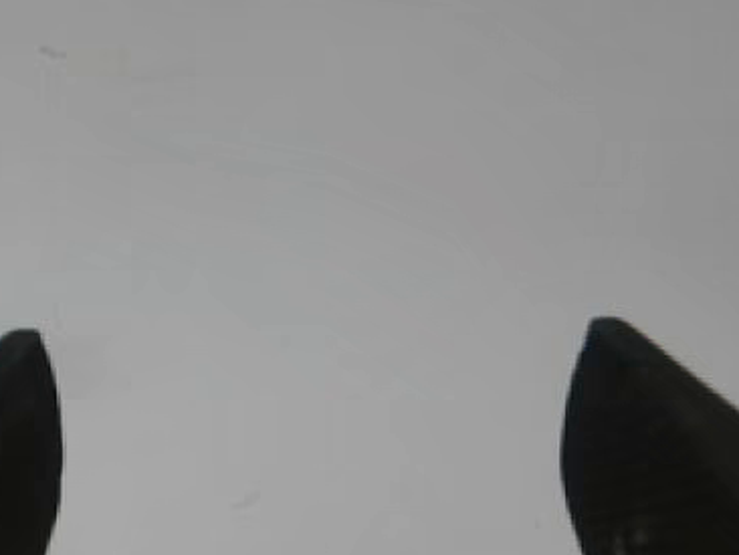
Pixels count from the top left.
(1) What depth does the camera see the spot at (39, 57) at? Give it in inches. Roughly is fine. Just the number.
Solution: 17
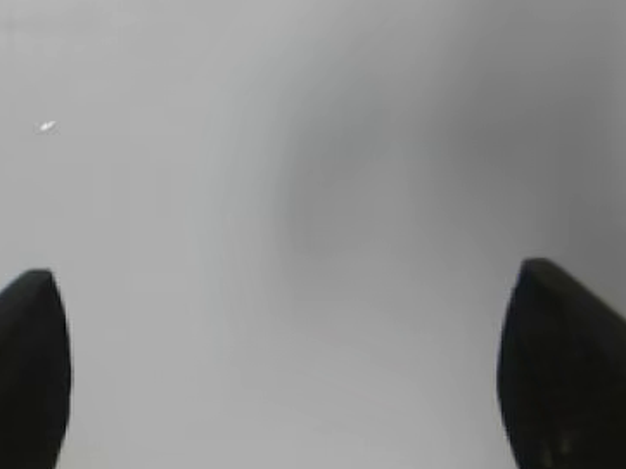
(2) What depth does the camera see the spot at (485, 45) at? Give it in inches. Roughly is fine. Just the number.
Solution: 10
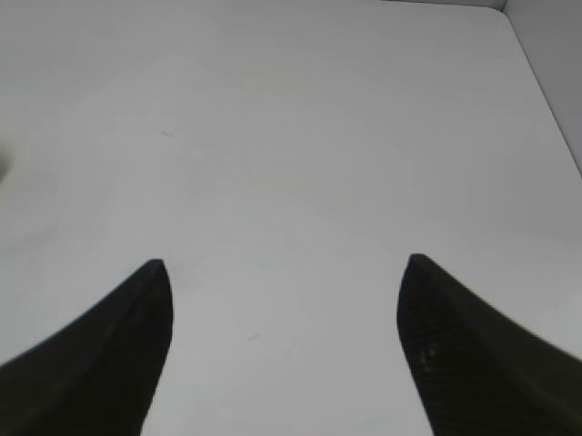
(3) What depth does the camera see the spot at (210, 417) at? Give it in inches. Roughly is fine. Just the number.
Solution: 11
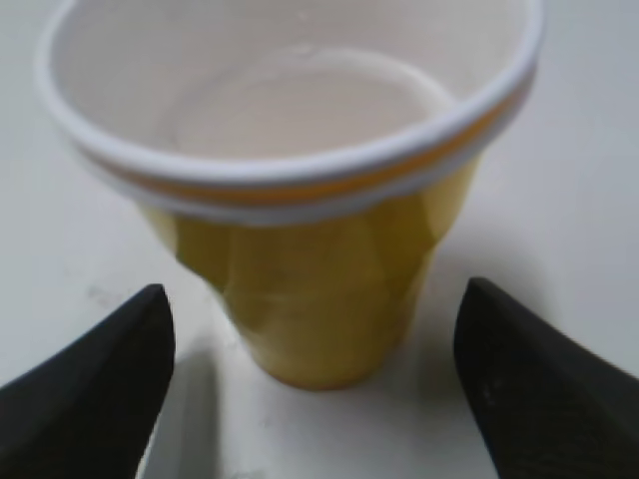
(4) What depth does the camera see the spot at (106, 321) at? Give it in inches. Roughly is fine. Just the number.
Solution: 4
